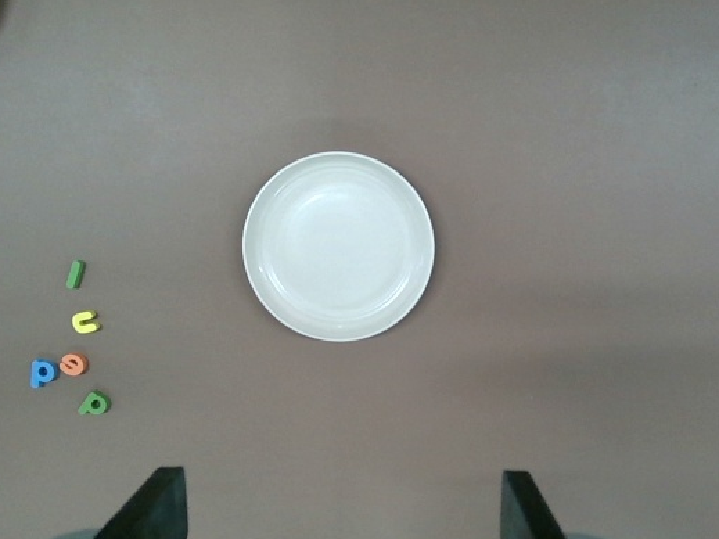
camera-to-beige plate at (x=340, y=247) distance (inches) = 22.8
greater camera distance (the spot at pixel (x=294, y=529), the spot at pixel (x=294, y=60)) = spot at pixel (x=294, y=529)
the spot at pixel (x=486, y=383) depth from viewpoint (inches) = 23.7
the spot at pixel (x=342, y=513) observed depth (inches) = 25.0
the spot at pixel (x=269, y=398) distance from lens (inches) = 24.3
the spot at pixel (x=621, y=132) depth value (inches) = 21.7
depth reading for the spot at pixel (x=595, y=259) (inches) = 22.6
